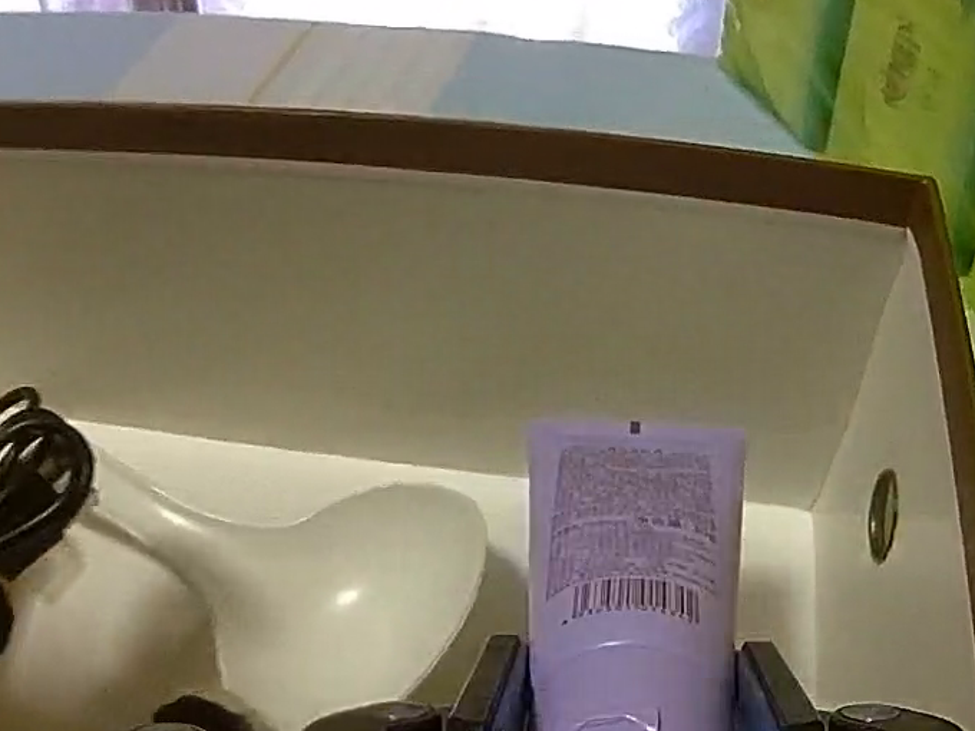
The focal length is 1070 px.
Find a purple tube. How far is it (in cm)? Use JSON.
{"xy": [634, 551], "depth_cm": 14.0}
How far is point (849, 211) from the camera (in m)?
0.218
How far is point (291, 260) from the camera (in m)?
0.238
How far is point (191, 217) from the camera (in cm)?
22.9
